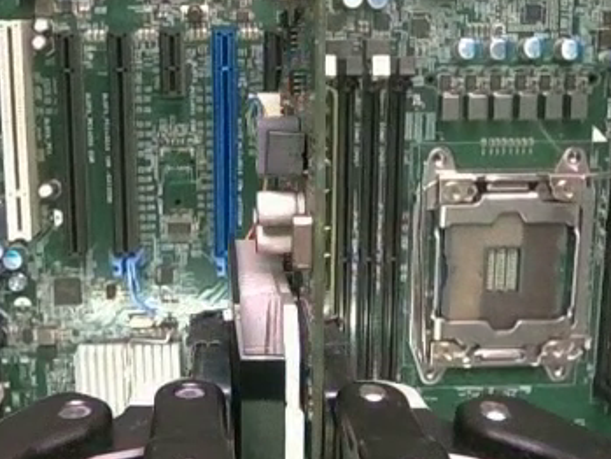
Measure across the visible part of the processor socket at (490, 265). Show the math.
Actual span ≈ 7.5 cm
Endpoints: (414, 265), (589, 265)
Apparent span = 589 - 414 = 175 px
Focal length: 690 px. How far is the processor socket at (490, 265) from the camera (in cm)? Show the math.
Distance = focal length × actual span / apparent span = 690 × 7.5 / 175 = 29.6 cm
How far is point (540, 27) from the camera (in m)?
0.276
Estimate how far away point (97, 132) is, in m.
0.279
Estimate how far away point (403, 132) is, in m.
0.275
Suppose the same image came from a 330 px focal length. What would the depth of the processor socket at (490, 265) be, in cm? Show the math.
Distance = focal length × actual span / apparent span = 330 × 7.5 / 175 = 14.1 cm
